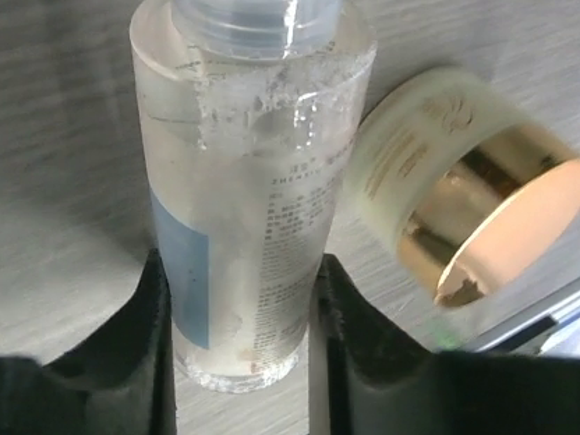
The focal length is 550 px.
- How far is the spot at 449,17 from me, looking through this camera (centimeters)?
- 14.5 cm
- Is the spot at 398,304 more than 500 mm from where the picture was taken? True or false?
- False
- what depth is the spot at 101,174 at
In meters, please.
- 0.119 m
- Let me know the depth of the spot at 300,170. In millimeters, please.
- 90 mm
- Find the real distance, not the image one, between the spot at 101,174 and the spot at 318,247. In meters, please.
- 0.050 m
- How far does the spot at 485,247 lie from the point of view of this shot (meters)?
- 0.141 m
